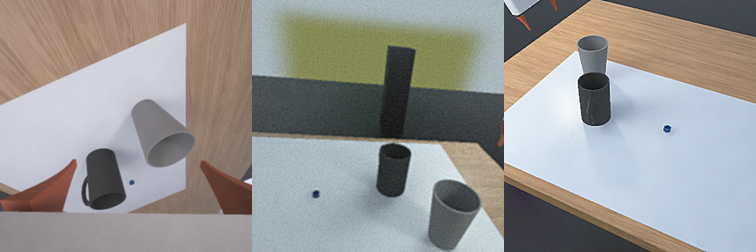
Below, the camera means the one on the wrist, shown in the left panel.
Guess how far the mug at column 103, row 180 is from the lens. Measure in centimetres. ~26.3 cm
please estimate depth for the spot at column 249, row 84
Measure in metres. ~0.324 m
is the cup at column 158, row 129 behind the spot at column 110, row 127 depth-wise nope
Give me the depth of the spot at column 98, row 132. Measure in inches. ~11.4 in
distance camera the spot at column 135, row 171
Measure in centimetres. ~43.1 cm
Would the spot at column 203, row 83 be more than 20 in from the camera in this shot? nope
